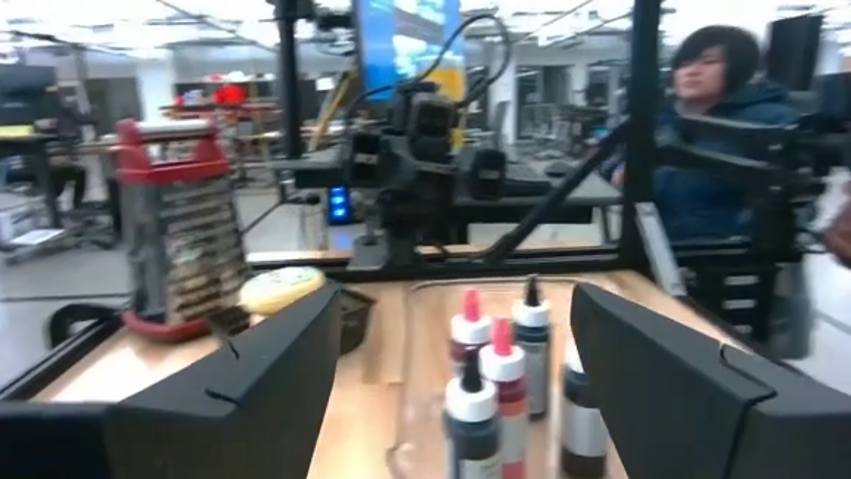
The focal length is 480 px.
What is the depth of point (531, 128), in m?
4.818
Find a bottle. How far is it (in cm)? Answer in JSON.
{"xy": [531, 308], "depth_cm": 38.6}
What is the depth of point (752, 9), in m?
4.123
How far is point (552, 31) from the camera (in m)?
4.587
